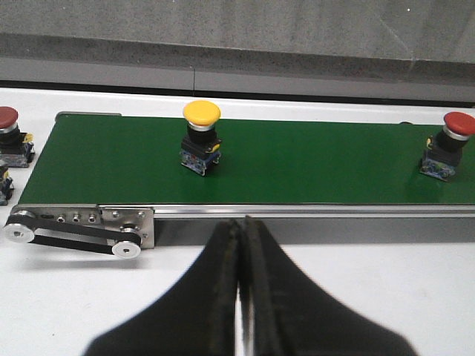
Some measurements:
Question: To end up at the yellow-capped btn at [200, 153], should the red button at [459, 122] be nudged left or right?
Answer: left

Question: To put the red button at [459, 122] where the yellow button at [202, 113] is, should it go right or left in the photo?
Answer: left

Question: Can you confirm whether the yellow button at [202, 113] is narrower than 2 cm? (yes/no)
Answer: no

